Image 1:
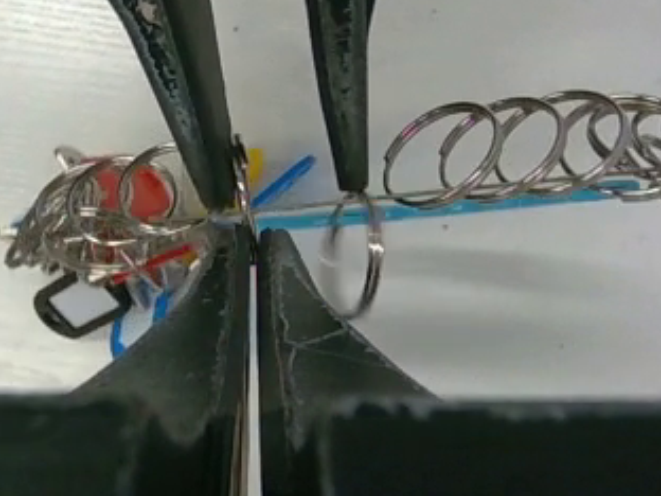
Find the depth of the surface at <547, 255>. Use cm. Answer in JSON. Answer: {"estimate_cm": 31.2}
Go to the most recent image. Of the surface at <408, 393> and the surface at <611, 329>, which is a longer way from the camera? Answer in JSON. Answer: {"estimate": "surface at <611, 329>"}
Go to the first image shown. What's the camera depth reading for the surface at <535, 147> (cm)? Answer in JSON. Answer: {"estimate_cm": 31.0}
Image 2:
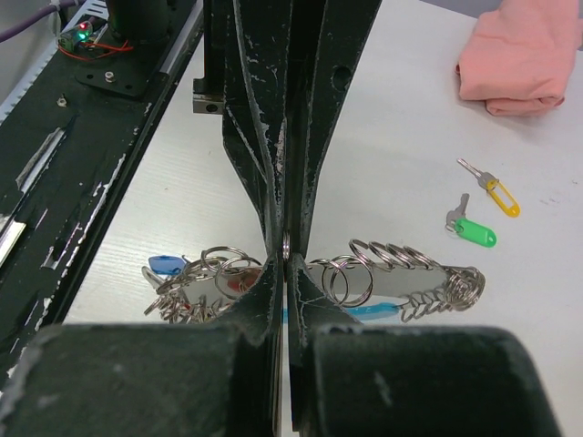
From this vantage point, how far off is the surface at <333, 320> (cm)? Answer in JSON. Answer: {"estimate_cm": 8.1}
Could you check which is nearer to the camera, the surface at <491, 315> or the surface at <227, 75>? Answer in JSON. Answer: {"estimate": "surface at <227, 75>"}
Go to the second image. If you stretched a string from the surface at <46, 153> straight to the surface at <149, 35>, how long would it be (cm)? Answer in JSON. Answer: {"estimate_cm": 17.1}
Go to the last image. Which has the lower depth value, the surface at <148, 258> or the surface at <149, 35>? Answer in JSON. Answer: {"estimate": "surface at <148, 258>"}
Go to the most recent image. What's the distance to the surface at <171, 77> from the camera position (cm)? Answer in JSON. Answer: {"estimate_cm": 39.2}
